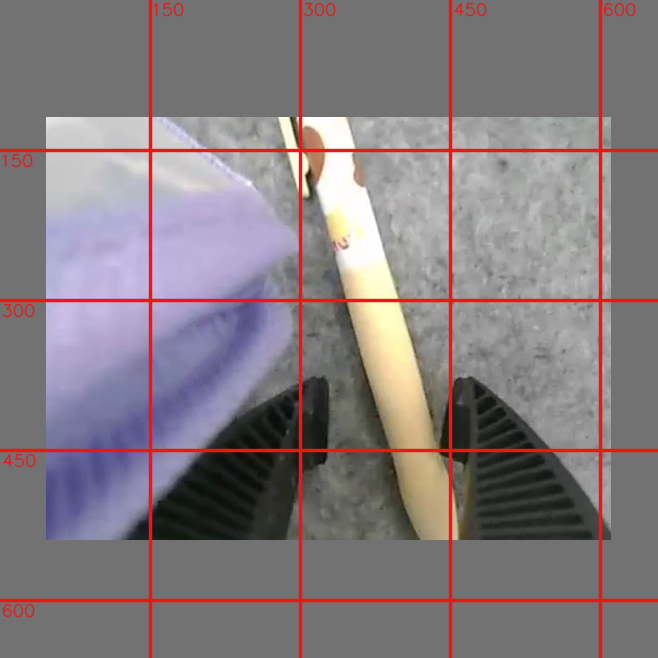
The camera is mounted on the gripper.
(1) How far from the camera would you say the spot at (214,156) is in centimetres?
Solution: 11.7 cm
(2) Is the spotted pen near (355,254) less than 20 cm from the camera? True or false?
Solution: True
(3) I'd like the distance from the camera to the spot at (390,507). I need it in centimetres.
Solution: 12.3 cm
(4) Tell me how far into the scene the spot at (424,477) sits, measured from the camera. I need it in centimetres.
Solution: 11.9 cm
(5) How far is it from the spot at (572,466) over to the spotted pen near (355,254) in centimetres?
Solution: 7.6 cm
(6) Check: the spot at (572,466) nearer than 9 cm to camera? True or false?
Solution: False
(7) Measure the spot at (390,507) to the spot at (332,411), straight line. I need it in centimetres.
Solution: 2.5 cm
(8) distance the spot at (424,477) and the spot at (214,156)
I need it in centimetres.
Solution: 8.1 cm
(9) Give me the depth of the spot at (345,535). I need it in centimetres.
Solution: 12.0 cm
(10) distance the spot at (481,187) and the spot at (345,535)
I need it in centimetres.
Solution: 8.7 cm
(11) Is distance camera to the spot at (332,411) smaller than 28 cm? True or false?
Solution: True
